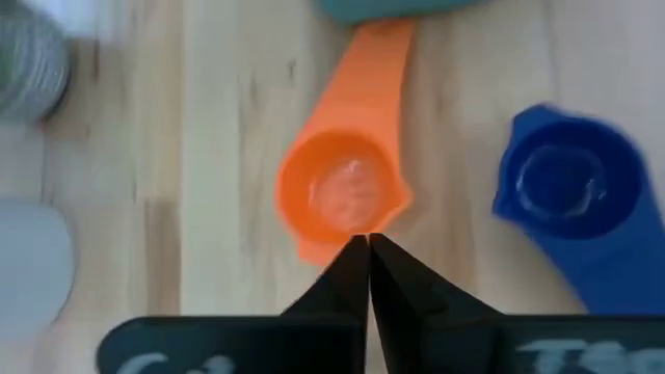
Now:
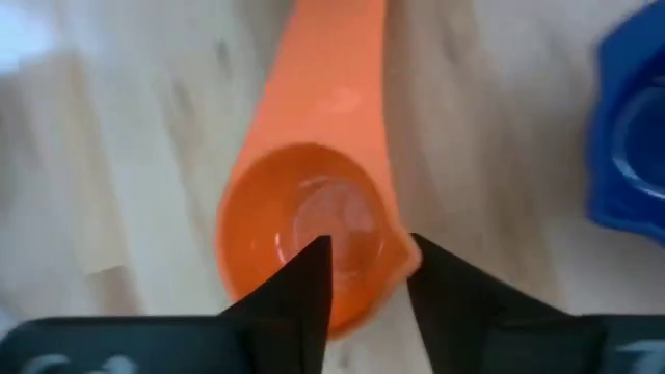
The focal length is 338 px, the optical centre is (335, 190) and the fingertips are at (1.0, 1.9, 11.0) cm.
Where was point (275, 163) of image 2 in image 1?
[324, 141]
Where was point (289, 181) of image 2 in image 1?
[329, 153]
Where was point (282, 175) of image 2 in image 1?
[326, 149]
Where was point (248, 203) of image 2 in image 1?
[302, 163]
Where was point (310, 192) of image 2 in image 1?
[340, 163]
